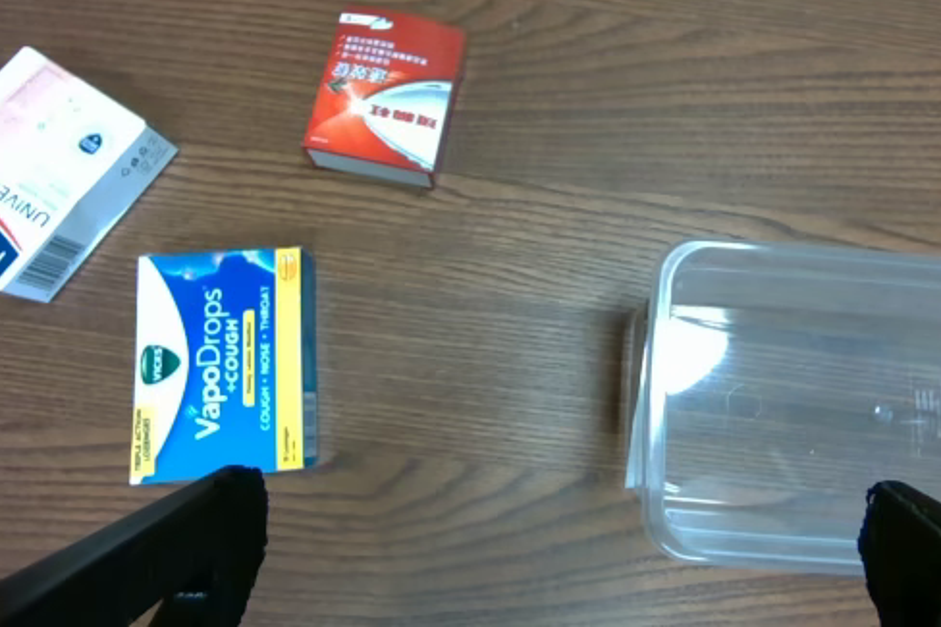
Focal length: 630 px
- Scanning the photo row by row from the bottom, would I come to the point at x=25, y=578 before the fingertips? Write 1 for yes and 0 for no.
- 1
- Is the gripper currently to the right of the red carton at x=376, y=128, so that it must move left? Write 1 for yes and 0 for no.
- 1
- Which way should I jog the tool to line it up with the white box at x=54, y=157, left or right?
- left
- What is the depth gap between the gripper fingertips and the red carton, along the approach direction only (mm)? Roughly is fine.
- 265 mm
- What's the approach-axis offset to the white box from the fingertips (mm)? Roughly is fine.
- 237 mm
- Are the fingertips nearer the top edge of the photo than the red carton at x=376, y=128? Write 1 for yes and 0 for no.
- 0
